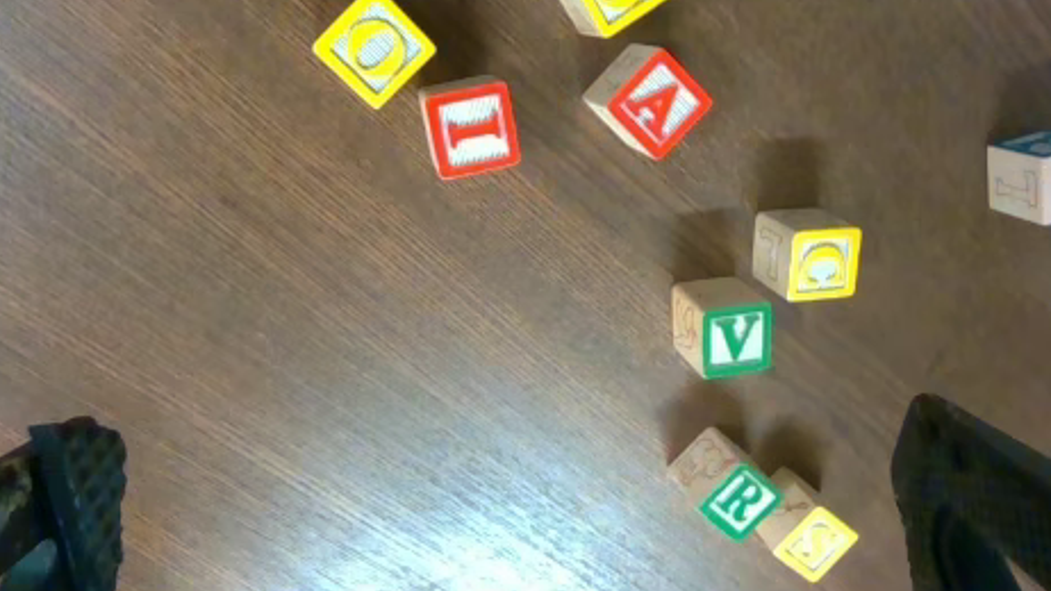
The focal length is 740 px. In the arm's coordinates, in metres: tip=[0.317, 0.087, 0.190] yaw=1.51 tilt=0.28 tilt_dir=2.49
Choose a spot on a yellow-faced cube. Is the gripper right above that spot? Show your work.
Yellow-faced cube: pixel (376, 48)
Spot straight below the gripper: (401, 167)
Offset right in the picture ~ -0.010 m
Offset up in the picture ~ 0.046 m
Picture right, in the arm's axes = (cos(yaw), sin(yaw)) = (cos(1.51), sin(1.51)) = (0.061, 0.998)
Picture up, in the arm's axes = (-sin(yaw), cos(yaw)) = (-0.998, 0.061)
Move = offset right * picture right + offset up * picture up = -0.010 * (0.061, 0.998) + 0.046 * (-0.998, 0.061) = (-0.047, -0.007) m
New position = tip + move = (0.317, 0.087) + (-0.047, -0.007) = (0.270, 0.080) m
Distance to move = sqrt((-0.047)**2 + (-0.007)**2) = 0.048 m
Lined up (within 0.02 m)? 0.048 >= 0.02, so no
